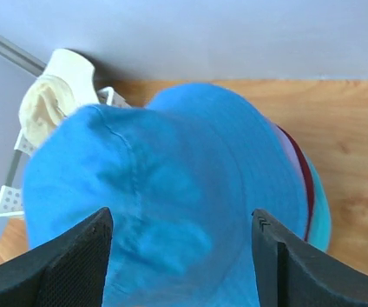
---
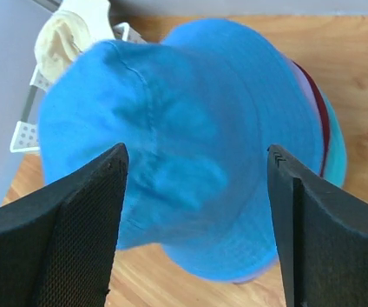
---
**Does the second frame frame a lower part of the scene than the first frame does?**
yes

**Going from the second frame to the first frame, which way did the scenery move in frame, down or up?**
down

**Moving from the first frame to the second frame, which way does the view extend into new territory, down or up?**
down

